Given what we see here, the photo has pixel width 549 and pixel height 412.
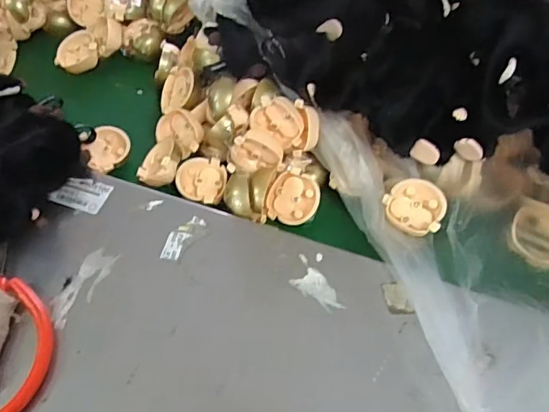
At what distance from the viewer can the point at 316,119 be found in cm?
44.2

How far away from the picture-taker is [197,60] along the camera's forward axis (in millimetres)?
491

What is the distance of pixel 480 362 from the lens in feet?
1.11

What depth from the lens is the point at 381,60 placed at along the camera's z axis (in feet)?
1.38

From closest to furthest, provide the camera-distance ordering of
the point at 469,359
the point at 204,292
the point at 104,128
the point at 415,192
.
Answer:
1. the point at 469,359
2. the point at 204,292
3. the point at 415,192
4. the point at 104,128

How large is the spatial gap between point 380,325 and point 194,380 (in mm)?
144

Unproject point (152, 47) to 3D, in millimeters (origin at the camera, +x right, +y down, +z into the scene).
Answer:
(-139, -181, 540)

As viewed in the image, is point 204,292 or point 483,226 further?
point 483,226

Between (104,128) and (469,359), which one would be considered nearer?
(469,359)

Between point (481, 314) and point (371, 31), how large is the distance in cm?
25.6

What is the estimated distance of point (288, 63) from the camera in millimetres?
447

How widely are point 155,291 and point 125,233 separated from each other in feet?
0.20

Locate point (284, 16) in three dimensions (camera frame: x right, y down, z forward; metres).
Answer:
(0.009, -0.176, 0.439)

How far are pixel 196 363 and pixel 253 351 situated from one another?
0.137ft

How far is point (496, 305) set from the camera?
364 mm

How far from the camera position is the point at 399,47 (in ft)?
1.36

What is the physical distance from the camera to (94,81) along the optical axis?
55.9 centimetres

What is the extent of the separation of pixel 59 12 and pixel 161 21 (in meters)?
0.13

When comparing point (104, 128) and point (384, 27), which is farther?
point (104, 128)

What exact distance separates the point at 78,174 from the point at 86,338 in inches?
5.91

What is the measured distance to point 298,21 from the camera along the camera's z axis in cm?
43.8

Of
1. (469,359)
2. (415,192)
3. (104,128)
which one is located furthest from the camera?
(104,128)

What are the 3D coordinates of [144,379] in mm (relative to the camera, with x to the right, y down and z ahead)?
(-91, 122, 330)
